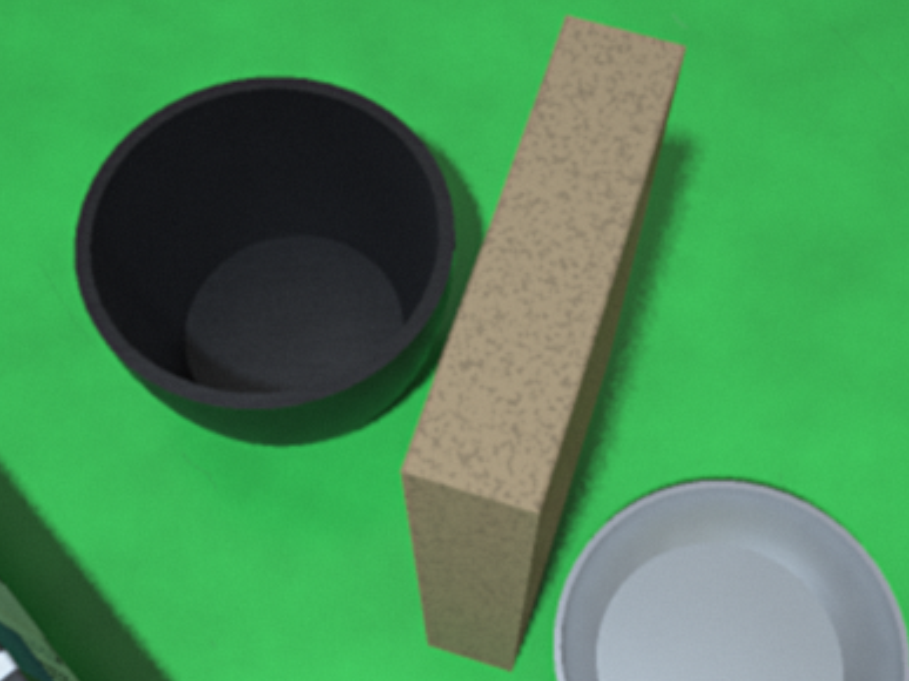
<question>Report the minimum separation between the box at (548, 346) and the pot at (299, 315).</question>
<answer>2.3 cm</answer>
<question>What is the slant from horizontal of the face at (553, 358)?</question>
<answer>0°</answer>
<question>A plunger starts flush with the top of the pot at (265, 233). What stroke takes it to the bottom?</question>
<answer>6.8 cm</answer>
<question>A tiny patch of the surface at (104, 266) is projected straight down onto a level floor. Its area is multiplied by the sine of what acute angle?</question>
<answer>4°</answer>
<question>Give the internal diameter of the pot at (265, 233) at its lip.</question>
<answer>10.7 cm</answer>
